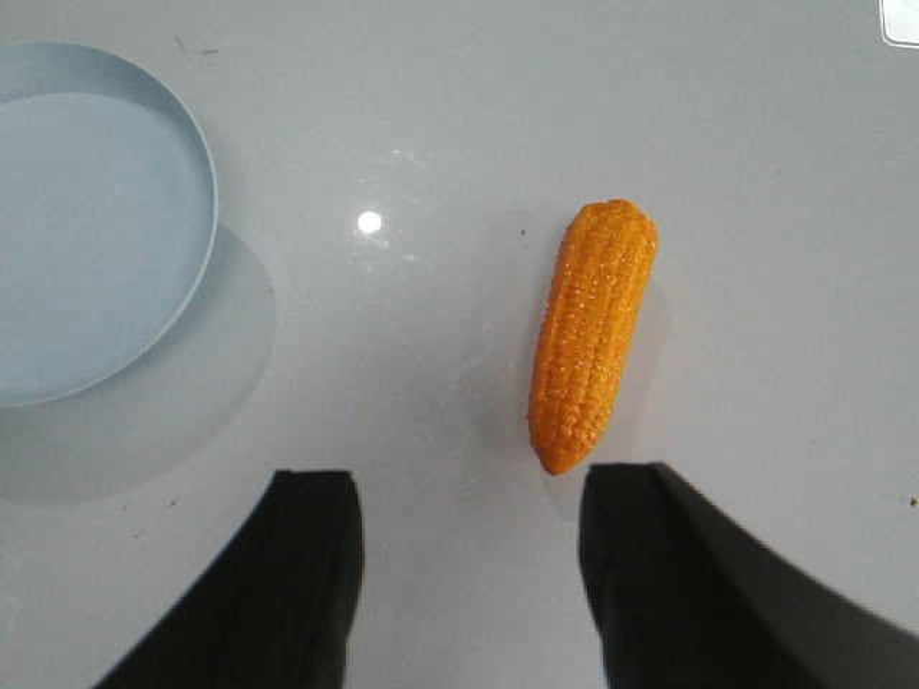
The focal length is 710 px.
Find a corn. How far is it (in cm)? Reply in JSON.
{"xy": [608, 250], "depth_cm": 33.2}
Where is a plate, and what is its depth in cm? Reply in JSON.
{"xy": [106, 165], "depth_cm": 42.0}
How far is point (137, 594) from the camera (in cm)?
32.8
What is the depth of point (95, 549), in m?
0.337
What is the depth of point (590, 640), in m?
0.308
